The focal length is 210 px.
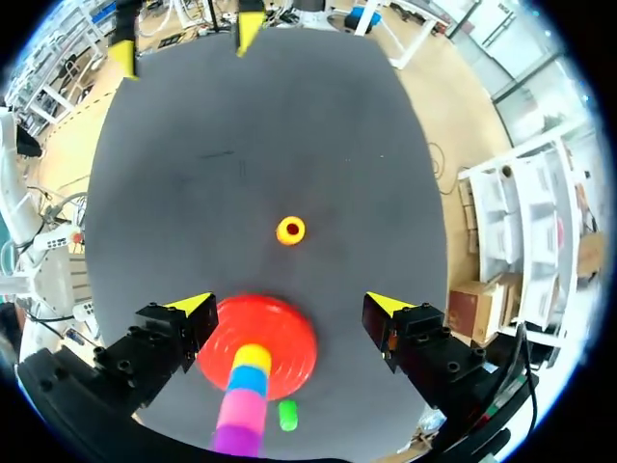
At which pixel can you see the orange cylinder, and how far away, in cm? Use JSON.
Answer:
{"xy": [291, 231], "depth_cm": 22.7}

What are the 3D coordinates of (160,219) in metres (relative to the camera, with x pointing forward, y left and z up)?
(0.255, 0.204, 0.009)

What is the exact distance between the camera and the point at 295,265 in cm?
26.6

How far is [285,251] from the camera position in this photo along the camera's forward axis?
0.875 feet

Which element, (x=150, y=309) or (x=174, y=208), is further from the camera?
(x=174, y=208)

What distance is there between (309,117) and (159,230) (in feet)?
0.944

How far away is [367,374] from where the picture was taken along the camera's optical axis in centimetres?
25.6

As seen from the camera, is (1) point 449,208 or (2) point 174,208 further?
(1) point 449,208

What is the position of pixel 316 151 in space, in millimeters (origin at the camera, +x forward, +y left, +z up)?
(284, -28, 108)

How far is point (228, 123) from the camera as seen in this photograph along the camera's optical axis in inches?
10.95

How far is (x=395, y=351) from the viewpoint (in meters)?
0.075

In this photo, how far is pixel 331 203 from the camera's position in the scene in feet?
0.912

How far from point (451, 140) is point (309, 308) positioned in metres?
1.667

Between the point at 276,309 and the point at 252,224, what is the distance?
4.52 inches

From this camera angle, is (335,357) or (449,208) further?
(449,208)

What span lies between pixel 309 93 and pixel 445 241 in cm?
34.8

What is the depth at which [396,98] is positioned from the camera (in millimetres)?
307

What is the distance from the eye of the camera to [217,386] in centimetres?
23.6
